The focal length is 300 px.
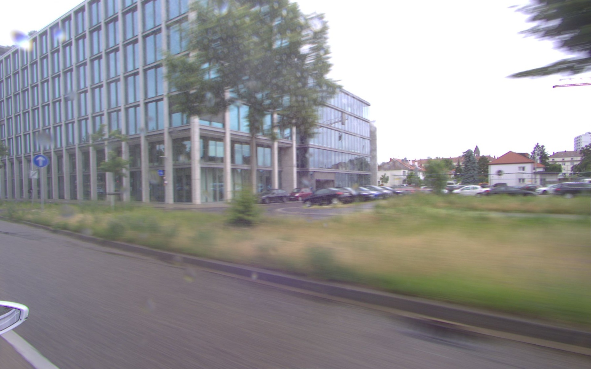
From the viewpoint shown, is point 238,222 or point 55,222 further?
point 55,222

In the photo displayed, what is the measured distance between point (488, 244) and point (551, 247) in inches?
56.0

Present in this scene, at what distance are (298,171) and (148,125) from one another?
68.4 ft

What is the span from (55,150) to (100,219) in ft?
149

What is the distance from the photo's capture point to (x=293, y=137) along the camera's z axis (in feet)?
136

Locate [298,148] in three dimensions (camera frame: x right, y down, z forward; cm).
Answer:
(40, -609, 4563)

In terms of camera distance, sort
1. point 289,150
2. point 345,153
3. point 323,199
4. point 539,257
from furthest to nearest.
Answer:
point 345,153 > point 289,150 > point 323,199 > point 539,257

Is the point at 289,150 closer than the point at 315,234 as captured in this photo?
No

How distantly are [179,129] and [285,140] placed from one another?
567 inches

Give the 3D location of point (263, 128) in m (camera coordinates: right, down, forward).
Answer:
(-1.33, -2.42, 12.20)

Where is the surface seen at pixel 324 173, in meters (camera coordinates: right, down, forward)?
(4.62, -2.60, 48.27)

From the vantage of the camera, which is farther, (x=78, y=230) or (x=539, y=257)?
(x=78, y=230)

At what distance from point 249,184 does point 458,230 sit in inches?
266

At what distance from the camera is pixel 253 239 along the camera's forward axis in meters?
7.14

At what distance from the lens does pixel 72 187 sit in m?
49.9

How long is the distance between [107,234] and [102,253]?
1.69 m

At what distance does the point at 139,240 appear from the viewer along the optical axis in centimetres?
806

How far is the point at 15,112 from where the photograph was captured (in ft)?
172

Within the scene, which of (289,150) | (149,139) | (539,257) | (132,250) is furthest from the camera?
(289,150)

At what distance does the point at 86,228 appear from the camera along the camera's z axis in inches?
391

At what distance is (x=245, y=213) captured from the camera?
1058 centimetres

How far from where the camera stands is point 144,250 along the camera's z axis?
7379 mm

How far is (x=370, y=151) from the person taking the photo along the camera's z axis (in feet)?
217
